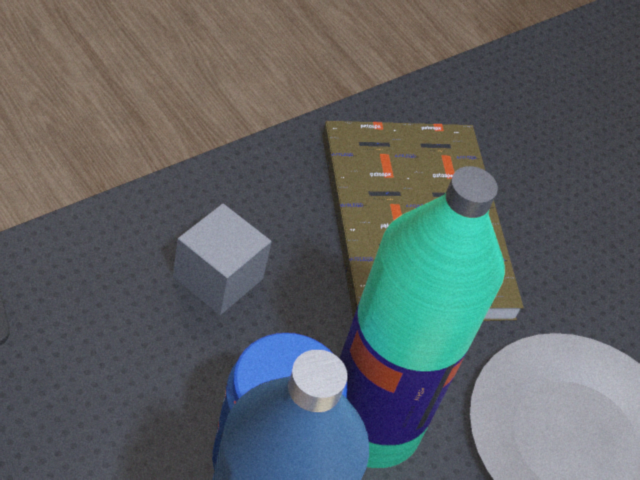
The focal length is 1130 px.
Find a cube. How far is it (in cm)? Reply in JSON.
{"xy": [221, 258], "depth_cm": 96.3}
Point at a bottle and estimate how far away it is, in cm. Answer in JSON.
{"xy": [421, 313], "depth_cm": 75.9}
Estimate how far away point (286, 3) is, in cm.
242.1
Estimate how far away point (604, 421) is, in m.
0.995
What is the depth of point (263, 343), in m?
0.832
